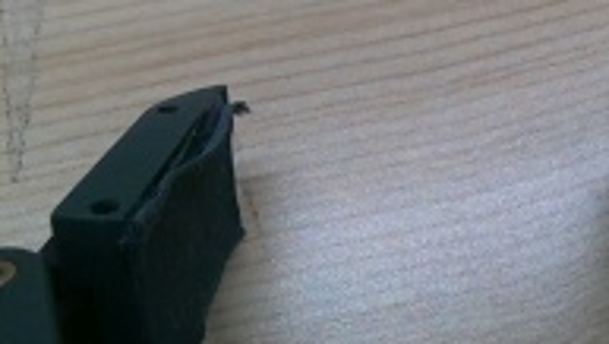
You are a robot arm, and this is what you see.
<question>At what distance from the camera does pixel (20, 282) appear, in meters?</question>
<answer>0.069 meters</answer>
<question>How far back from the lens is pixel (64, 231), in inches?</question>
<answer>2.7 inches</answer>
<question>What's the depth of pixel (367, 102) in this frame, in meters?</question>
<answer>0.114 meters</answer>
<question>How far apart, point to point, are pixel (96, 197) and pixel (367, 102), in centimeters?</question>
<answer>5.5 centimeters</answer>
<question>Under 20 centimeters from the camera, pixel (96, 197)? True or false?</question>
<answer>true</answer>
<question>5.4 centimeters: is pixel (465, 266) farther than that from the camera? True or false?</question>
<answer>true</answer>
